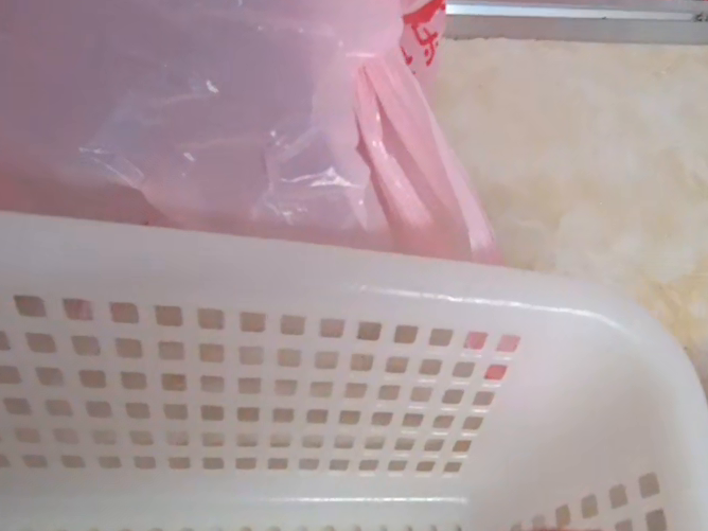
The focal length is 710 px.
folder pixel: Not in view
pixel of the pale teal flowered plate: Not in frame
